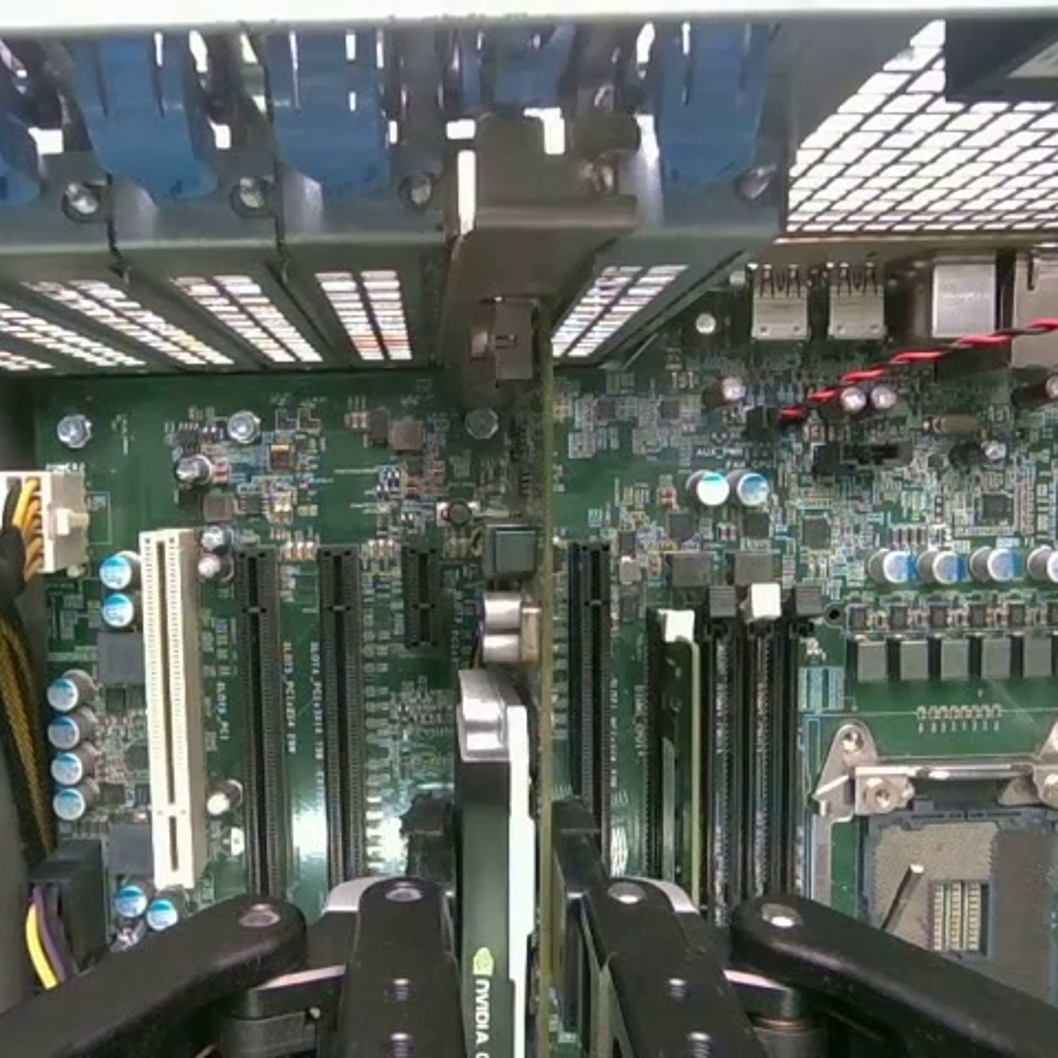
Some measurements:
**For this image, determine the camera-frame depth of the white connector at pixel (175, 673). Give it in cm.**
It's about 20.6 cm away.

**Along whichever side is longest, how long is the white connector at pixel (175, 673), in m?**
Around 0.085 m long.

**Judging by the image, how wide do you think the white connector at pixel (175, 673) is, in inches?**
roughly 0.5 in

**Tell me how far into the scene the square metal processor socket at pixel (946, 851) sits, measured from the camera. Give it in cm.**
Close to 22.0 cm.

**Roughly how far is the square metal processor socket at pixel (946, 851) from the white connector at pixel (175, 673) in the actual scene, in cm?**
Around 19.9 cm.

